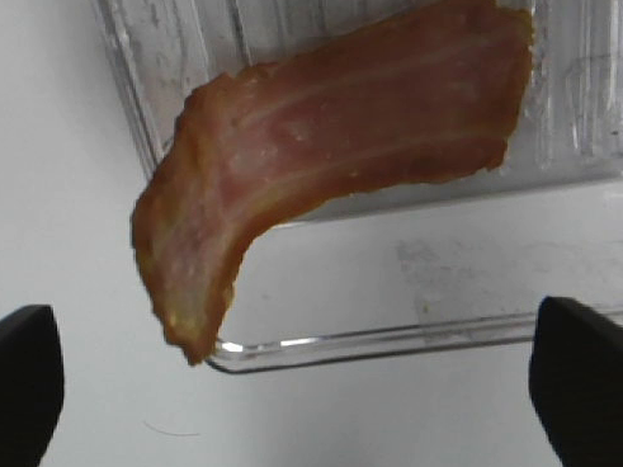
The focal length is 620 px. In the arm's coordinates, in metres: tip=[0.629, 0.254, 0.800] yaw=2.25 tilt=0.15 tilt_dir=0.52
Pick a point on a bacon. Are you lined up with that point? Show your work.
Bacon: at (336, 147)
Going straight down, the gripper lands at: (298, 196)
Error right in the image ≈ 0.010 m
Error up in the image ≈ 0.012 m
Image right, in the arm's axes = (cos(yaw), sin(yaw)) = (cos(2.25), sin(2.25)) = (-0.628, 0.778)
Image up, in the arm's axes = (-sin(yaw), cos(yaw)) = (-0.778, -0.628)
Move = error right · image right + error up · image up = 0.010 · (-0.628, 0.778) + 0.012 · (-0.778, -0.628) = (-0.016, 0.000) m
Goal = tip + move = (0.629, 0.254) + (-0.016, 0.000) = (0.613, 0.254) m
Distance to move = √((-0.016)² + 0.000²) = 0.016 m
Lined up (within 0.02 m)? 0.016 < 0.02, so yes
